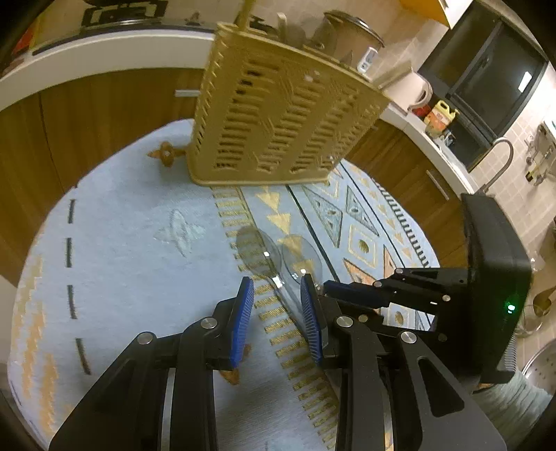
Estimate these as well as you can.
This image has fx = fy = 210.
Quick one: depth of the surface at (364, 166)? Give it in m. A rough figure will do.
0.87 m
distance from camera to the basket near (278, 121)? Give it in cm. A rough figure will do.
16 cm
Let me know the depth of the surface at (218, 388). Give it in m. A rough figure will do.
0.11 m
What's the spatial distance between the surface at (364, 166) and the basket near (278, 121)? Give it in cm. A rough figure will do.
83 cm
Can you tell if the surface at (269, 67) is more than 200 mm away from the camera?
No
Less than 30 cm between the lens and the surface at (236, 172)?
Yes
